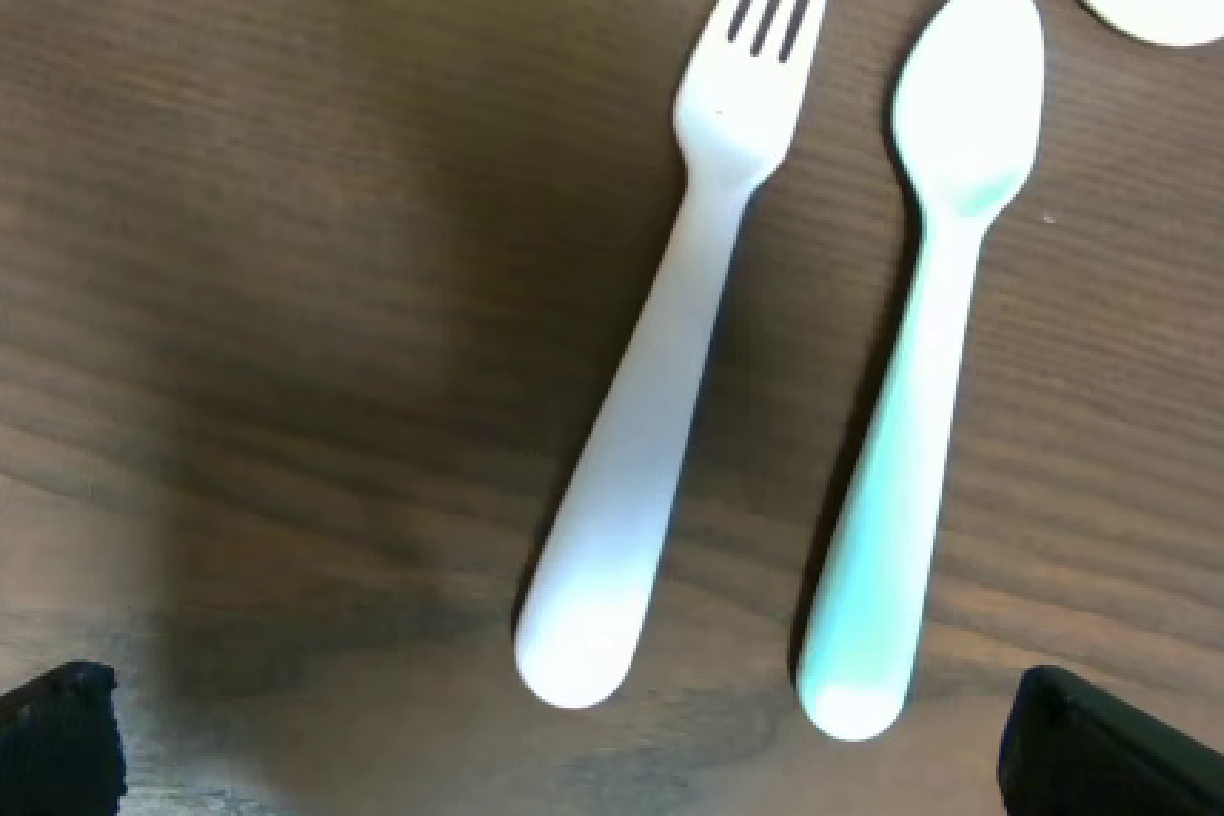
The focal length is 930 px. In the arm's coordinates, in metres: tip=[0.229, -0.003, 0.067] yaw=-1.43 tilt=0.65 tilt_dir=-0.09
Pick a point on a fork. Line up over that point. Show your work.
Fork: pixel (748, 78)
Where the gripper would land: (469, 645)
Error right in the image ≈ 0.055 m
Error up in the image ≈ 0.114 m
Image right, in the arm's axes = (cos(yaw), sin(yaw)) = (cos(-1.43), sin(-1.43)) = (0.140, -0.990)
Image up, in the arm's axes = (-sin(yaw), cos(yaw)) = (0.990, 0.140)
Move = error right * image right + error up * image up = 0.055 * (0.140, -0.990) + 0.114 * (0.990, 0.140) = (0.121, -0.038) m
New position = tip + move = (0.229, -0.003) + (0.121, -0.038) = (0.350, -0.041) m
Length of the move = sqrt(0.121^2 + (-0.038)^2) = 0.127 m
Lined up already (within 0.02 m)? 0.127 >= 0.02, so no
